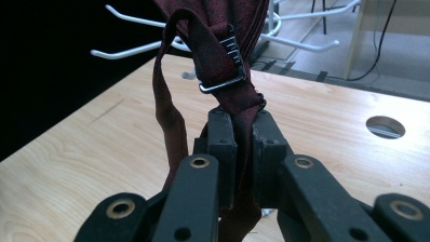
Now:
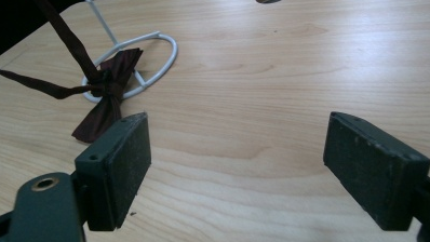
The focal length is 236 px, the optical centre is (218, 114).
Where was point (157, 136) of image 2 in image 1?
out of view
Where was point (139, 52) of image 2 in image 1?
hidden
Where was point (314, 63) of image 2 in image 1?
out of view
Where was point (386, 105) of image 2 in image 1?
out of view
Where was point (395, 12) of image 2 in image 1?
out of view
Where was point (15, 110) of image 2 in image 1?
[123, 186]
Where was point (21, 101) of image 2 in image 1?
[126, 174]
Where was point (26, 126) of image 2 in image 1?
hidden
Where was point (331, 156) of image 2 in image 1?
on the gripper
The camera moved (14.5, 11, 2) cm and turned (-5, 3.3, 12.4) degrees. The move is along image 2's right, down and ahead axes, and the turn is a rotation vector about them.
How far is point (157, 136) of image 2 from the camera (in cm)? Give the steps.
In image 1: out of view, so can't triangulate
Depth by eye ≈ 21.9 cm
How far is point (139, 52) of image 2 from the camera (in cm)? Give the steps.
In image 1: hidden, so can't triangulate
Depth by eye ≈ 27.6 cm
